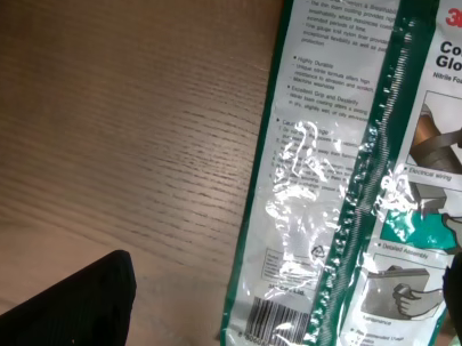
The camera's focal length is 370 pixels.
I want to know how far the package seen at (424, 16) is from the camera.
17.8cm
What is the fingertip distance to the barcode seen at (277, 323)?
15.5cm
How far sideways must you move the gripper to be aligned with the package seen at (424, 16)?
right by 6.7cm
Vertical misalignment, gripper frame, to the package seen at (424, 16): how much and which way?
up by 4.8cm
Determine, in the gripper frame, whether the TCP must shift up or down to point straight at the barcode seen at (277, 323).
down
